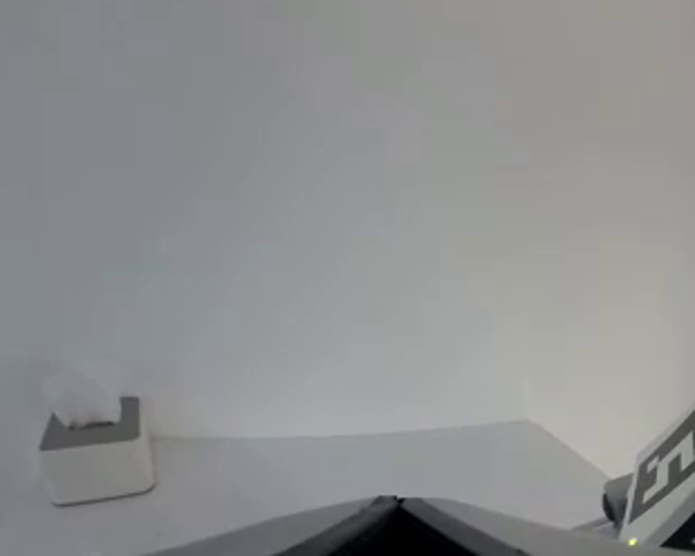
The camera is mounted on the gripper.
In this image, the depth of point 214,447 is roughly 0.415 m.
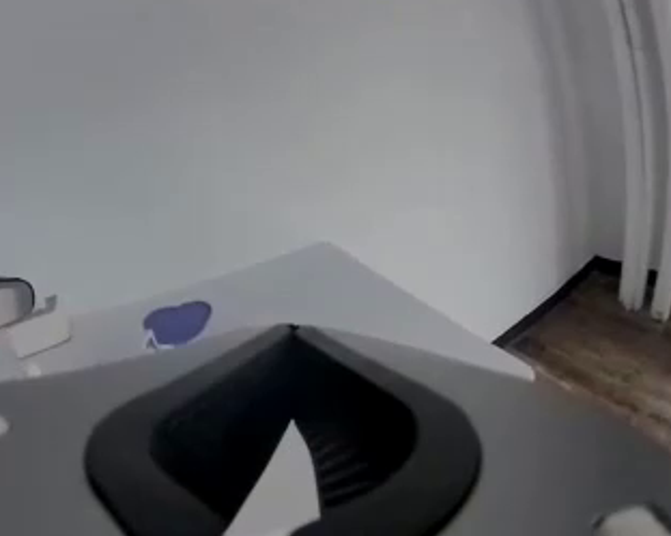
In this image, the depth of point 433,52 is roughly 0.804 m.
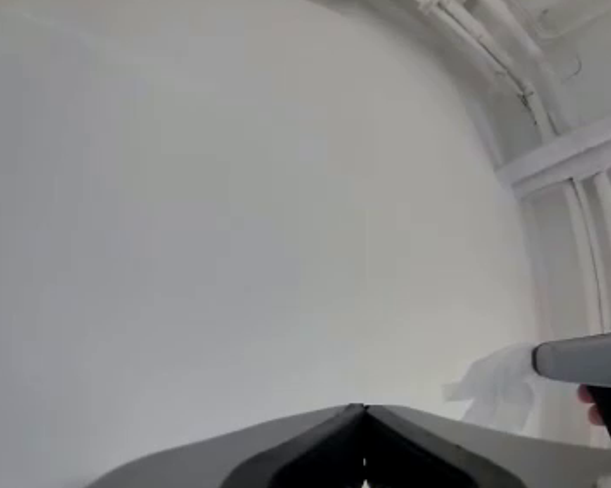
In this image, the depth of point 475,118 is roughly 1.341 m.
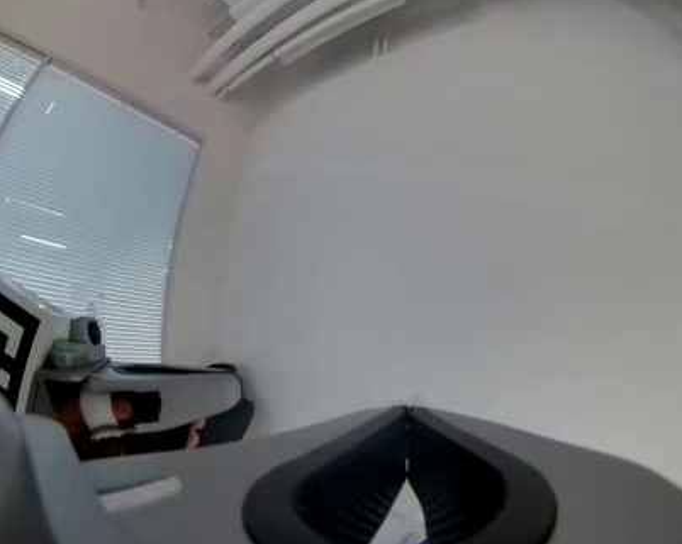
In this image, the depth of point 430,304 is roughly 0.711 m.
